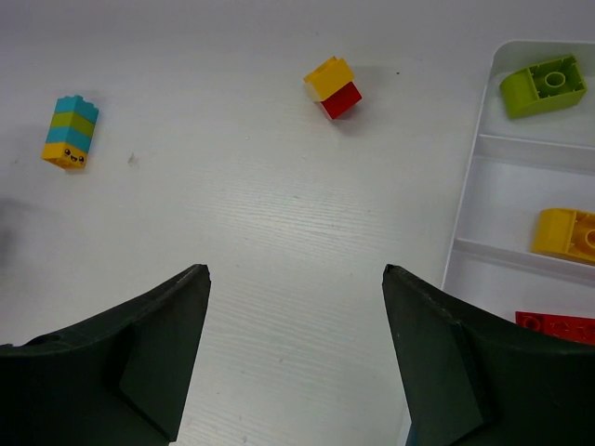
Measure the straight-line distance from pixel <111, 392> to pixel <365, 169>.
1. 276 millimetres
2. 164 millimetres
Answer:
1.
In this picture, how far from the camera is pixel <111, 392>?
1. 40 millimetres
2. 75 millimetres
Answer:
2.
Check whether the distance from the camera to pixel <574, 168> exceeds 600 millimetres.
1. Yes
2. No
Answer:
2.
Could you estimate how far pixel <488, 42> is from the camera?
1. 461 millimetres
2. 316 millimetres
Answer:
2.
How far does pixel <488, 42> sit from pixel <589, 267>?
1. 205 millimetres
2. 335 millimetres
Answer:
1.
